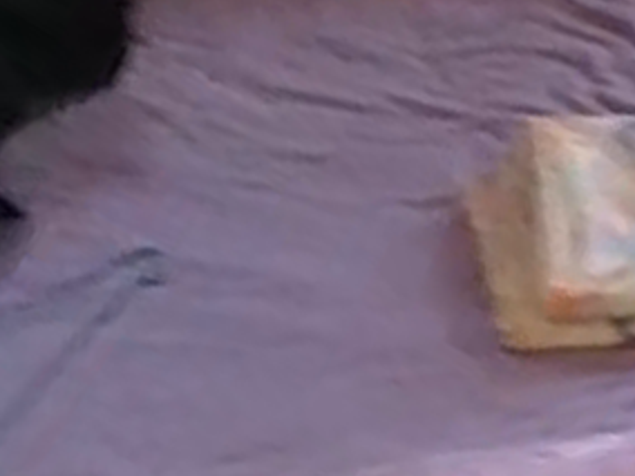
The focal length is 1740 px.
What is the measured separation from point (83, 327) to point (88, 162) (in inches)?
11.43

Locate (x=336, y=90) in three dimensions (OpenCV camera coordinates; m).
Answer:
(0.024, -0.174, 2.086)

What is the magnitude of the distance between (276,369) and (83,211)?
0.364 m

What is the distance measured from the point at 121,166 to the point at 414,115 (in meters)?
0.339

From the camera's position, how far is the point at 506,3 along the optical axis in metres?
2.265

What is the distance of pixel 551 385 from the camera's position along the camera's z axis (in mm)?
1580

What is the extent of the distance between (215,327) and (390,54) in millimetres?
568

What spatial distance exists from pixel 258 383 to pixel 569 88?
0.642 metres

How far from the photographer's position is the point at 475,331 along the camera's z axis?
1.641m

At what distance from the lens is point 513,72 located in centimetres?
210.7

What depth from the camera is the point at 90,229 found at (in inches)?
73.72

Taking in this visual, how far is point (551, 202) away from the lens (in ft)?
5.669

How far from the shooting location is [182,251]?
1.834 meters

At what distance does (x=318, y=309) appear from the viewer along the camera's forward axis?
1.717 meters

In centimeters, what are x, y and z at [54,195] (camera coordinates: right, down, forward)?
(-27.7, -4.4, 191.7)

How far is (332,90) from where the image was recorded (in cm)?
208.8

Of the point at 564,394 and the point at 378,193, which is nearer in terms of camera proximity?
the point at 564,394

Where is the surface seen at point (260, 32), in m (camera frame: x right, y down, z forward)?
(-0.068, -0.253, 2.196)

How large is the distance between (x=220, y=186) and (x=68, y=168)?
172 millimetres
